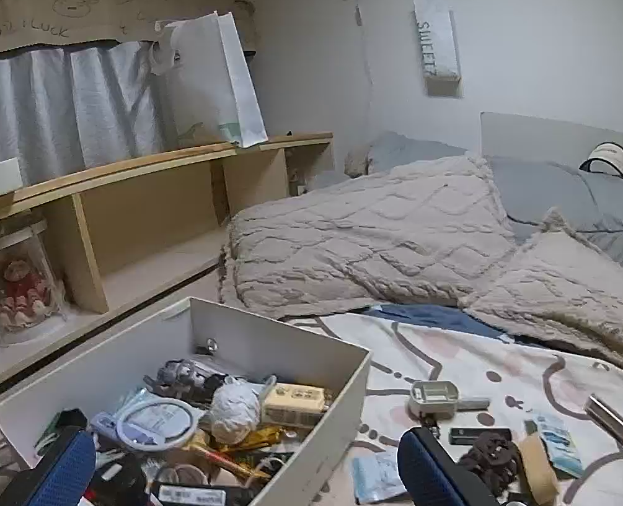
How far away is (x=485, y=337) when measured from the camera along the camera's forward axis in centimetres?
54.4

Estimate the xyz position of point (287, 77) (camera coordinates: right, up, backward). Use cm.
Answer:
(-6.8, 71.2, -142.9)

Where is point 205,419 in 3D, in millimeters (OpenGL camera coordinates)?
(-103, -164, -343)

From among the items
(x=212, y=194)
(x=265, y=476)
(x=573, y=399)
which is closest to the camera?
(x=265, y=476)

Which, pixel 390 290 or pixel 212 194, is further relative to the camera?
pixel 212 194

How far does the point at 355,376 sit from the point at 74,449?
11.44 inches

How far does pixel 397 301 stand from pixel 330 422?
46.4 cm

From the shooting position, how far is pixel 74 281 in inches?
26.42

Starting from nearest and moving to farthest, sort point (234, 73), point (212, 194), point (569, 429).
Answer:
point (569, 429) → point (234, 73) → point (212, 194)

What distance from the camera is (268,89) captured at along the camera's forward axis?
58.60 inches

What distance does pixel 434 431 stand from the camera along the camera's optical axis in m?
0.394

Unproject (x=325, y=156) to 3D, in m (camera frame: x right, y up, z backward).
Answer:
(0.063, 0.378, -1.468)

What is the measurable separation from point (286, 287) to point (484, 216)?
0.483m

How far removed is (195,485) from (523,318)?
0.553 m

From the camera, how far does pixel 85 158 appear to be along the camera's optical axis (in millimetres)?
895

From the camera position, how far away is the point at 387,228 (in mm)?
786

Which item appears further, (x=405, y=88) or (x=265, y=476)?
(x=405, y=88)

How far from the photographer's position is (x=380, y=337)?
0.595m

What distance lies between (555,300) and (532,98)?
2.668ft

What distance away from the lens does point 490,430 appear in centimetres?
37.9

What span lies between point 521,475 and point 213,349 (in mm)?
423

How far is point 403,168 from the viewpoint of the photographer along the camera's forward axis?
0.901m

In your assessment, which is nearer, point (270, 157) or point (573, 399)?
point (573, 399)
